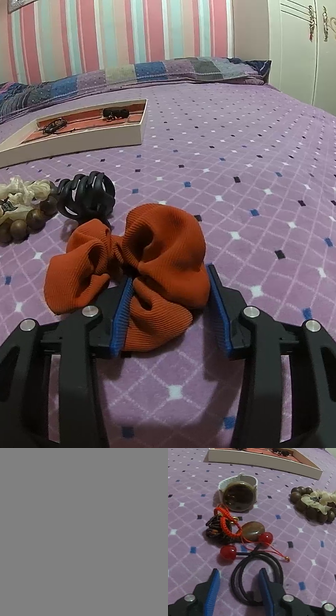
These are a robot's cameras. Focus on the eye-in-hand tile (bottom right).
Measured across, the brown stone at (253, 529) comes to 2.6 cm.
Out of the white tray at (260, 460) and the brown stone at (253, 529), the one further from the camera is the white tray.
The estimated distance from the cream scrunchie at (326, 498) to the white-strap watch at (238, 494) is 13.0 cm.
